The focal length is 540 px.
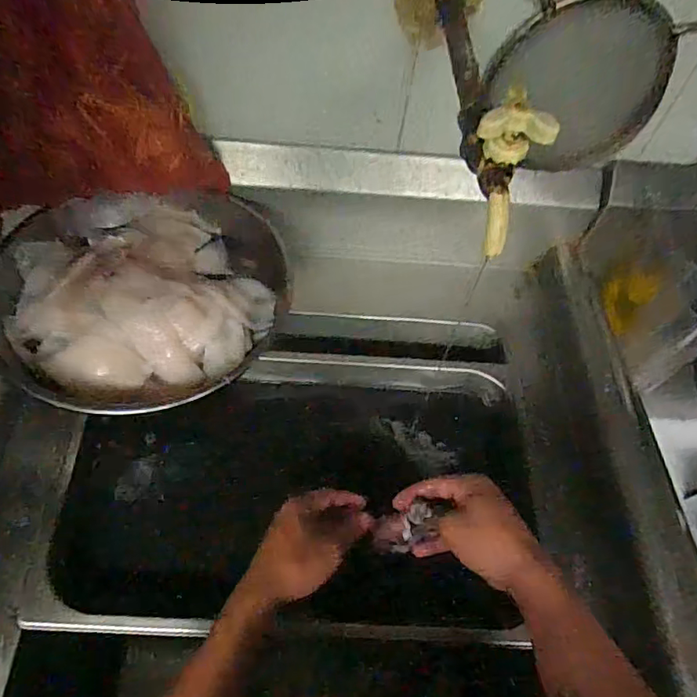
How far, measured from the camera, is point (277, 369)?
684 mm

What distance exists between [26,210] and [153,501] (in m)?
0.338

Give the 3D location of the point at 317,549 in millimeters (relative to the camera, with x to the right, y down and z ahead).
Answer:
(-27, 175, 459)

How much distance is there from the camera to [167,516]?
1.962 ft

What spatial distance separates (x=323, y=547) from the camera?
46.1 cm

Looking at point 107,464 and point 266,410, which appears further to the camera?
point 266,410

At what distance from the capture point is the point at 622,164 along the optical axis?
0.700 metres

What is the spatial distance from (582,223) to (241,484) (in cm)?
54.7

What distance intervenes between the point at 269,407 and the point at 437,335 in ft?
0.798

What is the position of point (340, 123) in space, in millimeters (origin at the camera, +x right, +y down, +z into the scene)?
(-11, -263, 666)

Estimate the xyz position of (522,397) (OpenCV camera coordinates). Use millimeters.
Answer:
(211, 62, 671)

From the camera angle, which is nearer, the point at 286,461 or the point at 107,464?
the point at 107,464

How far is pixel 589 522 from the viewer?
566mm

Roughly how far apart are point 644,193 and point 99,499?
0.745 m

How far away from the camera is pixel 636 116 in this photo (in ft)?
2.130

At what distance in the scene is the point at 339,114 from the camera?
660 millimetres

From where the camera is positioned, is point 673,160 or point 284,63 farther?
point 673,160

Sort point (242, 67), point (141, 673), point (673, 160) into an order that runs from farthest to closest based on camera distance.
point (673, 160) → point (242, 67) → point (141, 673)

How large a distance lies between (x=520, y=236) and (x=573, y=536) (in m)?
0.405

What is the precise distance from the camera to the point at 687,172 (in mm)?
701

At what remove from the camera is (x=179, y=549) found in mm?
593

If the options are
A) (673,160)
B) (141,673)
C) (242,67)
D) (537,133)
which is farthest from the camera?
(673,160)

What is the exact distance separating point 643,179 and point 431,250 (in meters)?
0.268
